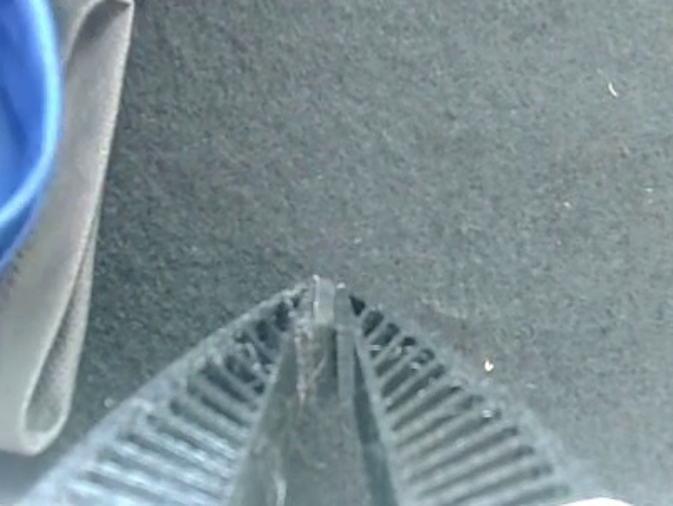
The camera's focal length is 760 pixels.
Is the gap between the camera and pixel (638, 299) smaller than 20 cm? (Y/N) Y
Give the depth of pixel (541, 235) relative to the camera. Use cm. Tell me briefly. Depth: 13.9 cm.
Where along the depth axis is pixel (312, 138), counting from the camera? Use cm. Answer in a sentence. It's about 14.4 cm away.
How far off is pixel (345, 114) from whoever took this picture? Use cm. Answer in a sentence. I'd say 14.4 cm.
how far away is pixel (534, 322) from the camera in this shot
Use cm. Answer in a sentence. It's 13.9 cm away.
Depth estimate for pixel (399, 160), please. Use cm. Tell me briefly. About 14.2 cm.
